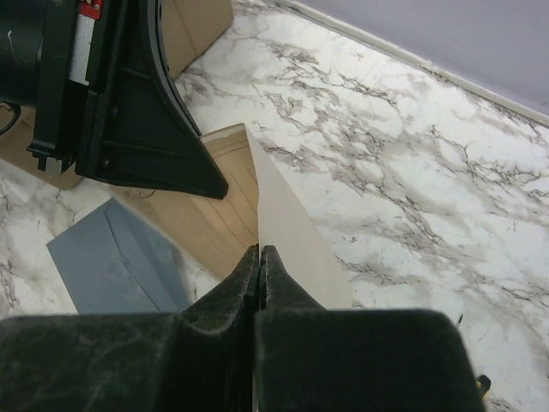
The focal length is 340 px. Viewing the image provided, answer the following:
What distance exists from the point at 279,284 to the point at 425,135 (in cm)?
44.9

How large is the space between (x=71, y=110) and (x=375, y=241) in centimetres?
35.8

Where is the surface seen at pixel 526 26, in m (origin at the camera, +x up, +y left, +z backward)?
(0.225, -0.308, -0.411)

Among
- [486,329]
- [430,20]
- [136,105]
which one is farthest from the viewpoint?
[430,20]

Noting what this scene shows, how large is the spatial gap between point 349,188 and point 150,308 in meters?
0.30

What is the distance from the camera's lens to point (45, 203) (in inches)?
19.99

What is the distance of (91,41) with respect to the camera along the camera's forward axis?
14.6 cm

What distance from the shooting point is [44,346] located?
3.2cm

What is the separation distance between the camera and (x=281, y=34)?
1.905ft

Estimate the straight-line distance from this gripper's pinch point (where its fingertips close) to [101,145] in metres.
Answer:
0.10

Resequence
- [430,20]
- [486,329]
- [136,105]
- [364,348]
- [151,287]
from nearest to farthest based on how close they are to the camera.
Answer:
[364,348]
[136,105]
[486,329]
[151,287]
[430,20]

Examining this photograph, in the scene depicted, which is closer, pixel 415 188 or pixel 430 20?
pixel 415 188

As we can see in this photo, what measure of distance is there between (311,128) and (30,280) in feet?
1.49

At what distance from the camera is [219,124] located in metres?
0.52

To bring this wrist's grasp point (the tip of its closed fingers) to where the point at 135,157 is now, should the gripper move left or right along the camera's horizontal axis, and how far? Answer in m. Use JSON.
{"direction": "left", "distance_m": 0.076}

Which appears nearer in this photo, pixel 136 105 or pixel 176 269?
pixel 136 105

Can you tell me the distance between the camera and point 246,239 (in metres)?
0.24

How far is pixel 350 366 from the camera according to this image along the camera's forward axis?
3.0 centimetres

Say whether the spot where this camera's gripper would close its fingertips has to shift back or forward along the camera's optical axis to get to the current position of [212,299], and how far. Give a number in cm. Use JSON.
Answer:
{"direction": "back", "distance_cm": 6.2}

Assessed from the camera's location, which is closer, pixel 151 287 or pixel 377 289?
pixel 377 289

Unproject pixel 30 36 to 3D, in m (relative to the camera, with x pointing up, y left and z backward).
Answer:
(0.076, 0.109, -0.147)

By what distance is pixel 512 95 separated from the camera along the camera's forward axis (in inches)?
18.97

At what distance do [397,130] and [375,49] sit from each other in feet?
0.53

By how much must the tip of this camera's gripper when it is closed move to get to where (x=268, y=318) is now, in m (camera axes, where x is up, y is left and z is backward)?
(0.008, -0.005, 0.115)

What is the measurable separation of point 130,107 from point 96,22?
0.146 ft

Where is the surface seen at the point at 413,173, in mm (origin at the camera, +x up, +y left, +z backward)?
(47, -185, -454)

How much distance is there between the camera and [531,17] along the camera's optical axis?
1.314 feet
